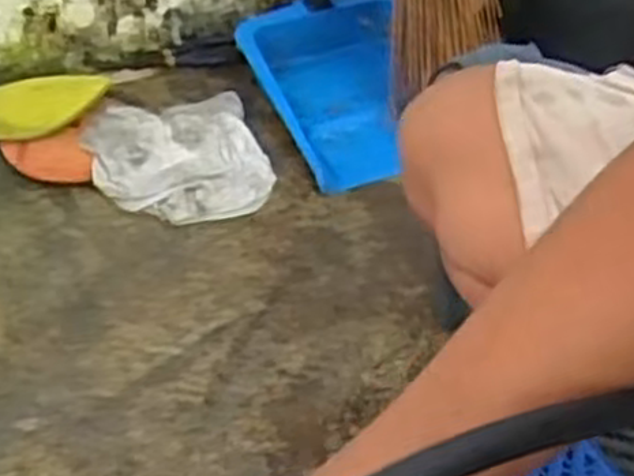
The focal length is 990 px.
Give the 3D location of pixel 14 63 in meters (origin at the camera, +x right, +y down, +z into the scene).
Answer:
(-0.326, -0.188, 1.074)

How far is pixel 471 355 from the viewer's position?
37.0 centimetres

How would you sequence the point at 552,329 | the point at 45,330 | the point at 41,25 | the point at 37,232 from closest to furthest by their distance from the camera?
the point at 552,329
the point at 45,330
the point at 37,232
the point at 41,25

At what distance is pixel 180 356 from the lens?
2.723 feet

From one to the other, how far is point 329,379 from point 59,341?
0.752 feet

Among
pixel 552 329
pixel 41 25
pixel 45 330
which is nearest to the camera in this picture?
pixel 552 329

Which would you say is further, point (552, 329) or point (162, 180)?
point (162, 180)

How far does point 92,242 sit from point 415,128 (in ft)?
1.379

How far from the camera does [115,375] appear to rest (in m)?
0.807

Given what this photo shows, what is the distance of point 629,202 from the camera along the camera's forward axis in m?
0.360

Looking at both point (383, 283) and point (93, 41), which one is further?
point (93, 41)

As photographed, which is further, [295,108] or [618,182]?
[295,108]

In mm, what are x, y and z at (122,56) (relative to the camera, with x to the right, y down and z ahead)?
(-221, -205, 1126)

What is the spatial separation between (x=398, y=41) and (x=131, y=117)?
0.287m

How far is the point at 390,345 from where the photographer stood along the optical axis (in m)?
0.849

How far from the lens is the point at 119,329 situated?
845 mm

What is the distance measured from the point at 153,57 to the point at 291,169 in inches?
9.56

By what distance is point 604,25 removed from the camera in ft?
3.795

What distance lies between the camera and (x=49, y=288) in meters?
0.873

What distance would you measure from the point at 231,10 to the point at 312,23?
0.328 ft

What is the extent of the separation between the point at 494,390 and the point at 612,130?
21.7 centimetres

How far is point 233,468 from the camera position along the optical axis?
29.57 inches

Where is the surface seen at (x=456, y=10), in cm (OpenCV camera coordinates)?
(14.5, -23.6, 102.6)
